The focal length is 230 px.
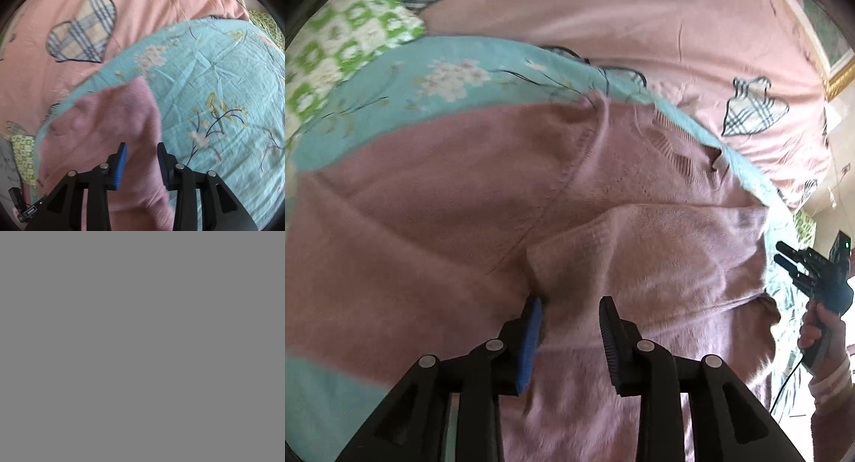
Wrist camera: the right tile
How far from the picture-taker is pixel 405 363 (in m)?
0.106

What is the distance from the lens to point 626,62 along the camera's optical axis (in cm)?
27.1

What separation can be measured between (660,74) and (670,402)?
40.0cm

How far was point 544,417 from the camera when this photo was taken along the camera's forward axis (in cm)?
13.2

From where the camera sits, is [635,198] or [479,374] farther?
[635,198]

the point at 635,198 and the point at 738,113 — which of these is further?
the point at 738,113

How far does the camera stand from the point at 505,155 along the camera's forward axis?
183 mm

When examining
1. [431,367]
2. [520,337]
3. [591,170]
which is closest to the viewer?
[431,367]

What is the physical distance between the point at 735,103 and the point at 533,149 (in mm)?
413

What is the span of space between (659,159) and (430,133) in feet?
0.843

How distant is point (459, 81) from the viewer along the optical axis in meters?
0.184

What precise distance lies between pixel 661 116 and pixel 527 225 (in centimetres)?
27.1

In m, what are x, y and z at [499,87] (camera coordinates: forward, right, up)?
(0.202, -0.073, 0.154)

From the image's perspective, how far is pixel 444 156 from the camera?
6.46 inches

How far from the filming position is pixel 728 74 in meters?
0.253

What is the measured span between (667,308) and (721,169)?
0.933ft

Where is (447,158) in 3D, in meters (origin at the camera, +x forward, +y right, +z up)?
(0.165, -0.101, 0.060)

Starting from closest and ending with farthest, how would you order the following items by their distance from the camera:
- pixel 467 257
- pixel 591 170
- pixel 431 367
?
pixel 431 367
pixel 467 257
pixel 591 170

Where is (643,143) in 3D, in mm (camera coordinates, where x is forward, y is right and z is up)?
(263, 92, 110)

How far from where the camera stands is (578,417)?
138mm

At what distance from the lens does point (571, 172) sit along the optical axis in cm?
19.2

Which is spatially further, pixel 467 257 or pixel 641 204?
pixel 641 204

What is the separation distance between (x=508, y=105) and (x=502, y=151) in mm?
61
